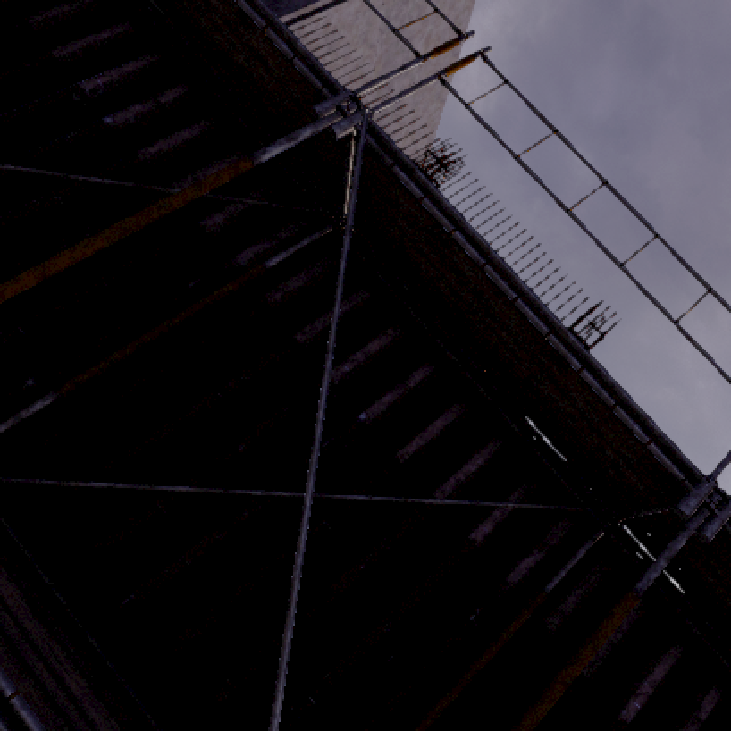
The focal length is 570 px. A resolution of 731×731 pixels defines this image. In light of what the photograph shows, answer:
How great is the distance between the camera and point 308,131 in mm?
4461

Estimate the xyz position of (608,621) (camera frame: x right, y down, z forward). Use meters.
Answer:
(1.53, 1.61, 3.37)

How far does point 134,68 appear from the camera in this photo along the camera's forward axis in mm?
6521

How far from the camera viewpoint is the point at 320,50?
15.2 meters

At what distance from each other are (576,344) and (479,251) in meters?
1.06

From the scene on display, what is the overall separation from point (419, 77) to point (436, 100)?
2.11m

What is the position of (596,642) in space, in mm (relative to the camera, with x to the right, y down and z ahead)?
(1429, 1709, 3313)

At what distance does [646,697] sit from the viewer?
470 centimetres

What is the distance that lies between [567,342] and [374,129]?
2230 mm

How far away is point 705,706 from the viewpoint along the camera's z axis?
471 cm

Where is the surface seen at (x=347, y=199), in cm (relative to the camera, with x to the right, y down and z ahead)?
(-13, -161, 569)

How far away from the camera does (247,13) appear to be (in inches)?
191

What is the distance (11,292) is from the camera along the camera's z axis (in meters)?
3.79

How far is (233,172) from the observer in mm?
4260

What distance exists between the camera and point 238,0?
4859mm
